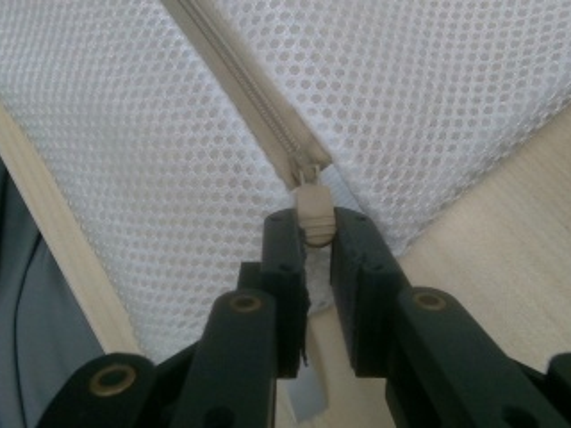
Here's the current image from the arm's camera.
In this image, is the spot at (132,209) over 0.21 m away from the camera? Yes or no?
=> No.
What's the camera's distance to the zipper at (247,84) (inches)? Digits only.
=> 5.0
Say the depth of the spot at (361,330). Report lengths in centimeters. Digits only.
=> 7.8
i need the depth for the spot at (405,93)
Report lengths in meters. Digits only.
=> 0.136
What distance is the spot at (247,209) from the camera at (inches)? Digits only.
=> 4.5
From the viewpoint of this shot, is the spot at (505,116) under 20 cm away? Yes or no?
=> Yes.
